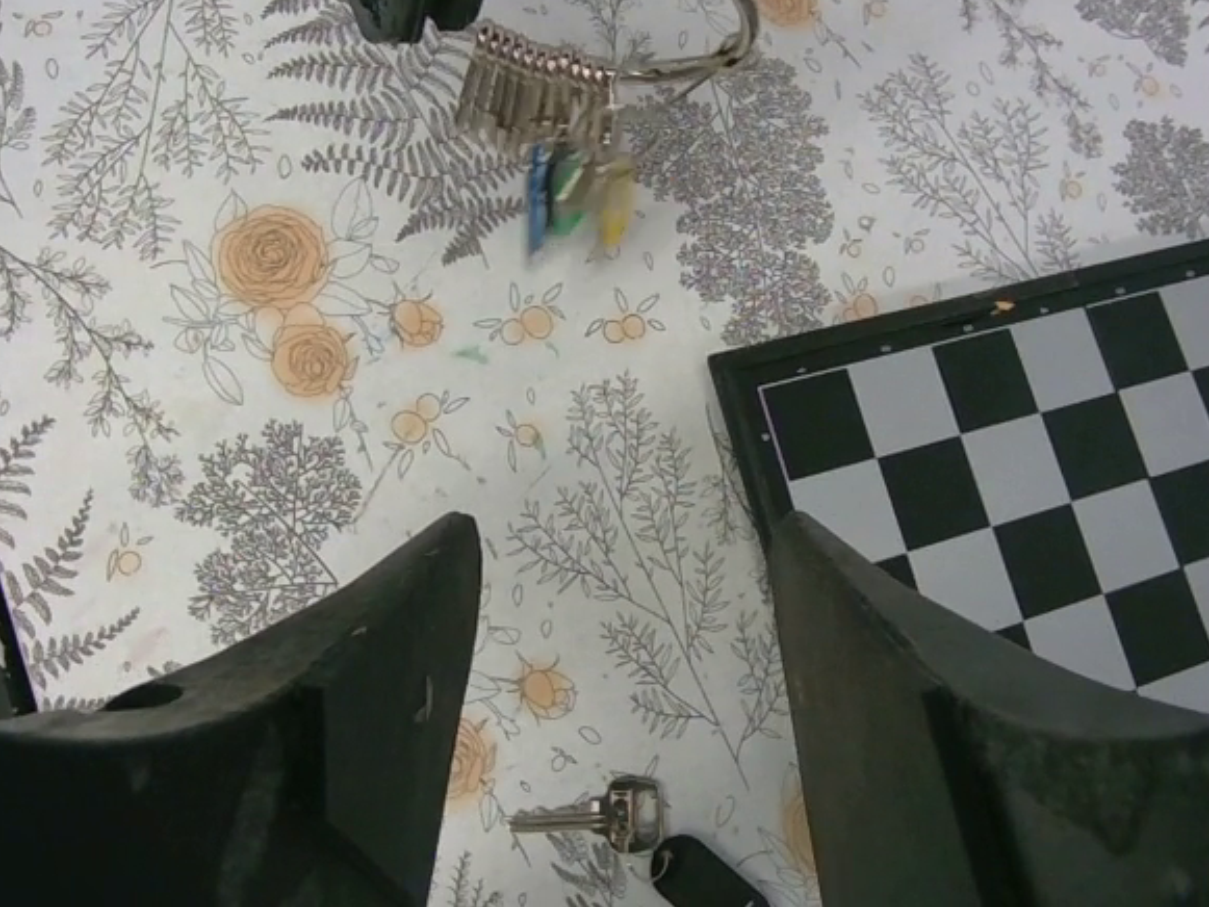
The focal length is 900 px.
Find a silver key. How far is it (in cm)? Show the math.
Location: (623, 814)
Edge pixels: (517, 814), (662, 814)
Size in pixels = 662 - 517 = 145 px
Physical size ~ 5.0 cm
Depth = focal length * physical size / size in pixels = 900 * 5.0 / 145 = 31.0 cm
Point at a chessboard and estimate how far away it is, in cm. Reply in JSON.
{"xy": [1137, 450], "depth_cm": 34.8}
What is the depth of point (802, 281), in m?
0.361
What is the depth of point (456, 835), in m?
0.299
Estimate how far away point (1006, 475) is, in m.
0.336
